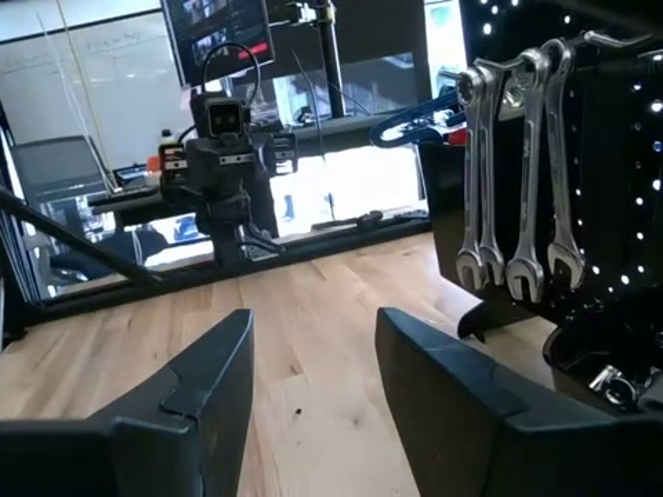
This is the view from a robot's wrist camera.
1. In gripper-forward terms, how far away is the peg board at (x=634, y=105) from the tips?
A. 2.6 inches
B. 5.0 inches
B.
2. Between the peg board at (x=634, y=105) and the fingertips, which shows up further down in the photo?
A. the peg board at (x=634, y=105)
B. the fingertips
B.
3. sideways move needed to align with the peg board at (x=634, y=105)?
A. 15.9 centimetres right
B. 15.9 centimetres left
A.
